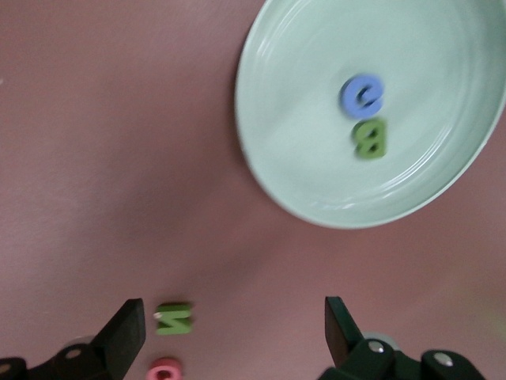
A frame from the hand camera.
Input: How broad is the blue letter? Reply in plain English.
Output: 0.029m, roughly.
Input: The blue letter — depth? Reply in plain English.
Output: That's 0.217m.
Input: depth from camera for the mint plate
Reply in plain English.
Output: It's roughly 0.239m from the lens.
